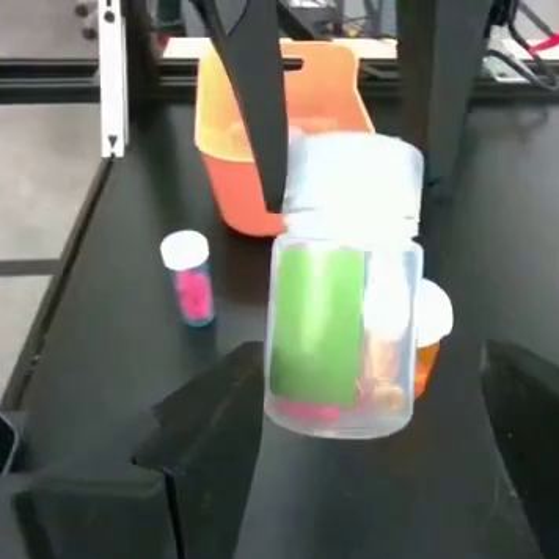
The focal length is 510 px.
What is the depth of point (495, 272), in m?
0.383
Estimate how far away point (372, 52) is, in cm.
62.5
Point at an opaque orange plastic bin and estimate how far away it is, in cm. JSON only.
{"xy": [327, 109], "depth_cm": 50.9}
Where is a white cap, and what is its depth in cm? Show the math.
Pixel: (184, 245)
Endpoints: (160, 251), (208, 251)
Apparent size = 208 − 160 = 48 px
Physical size ≈ 2.7 cm
Distance = focal length × physical size / apparent size = 510 × 2.7 / 48 = 28.7 cm
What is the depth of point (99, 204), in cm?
42.3
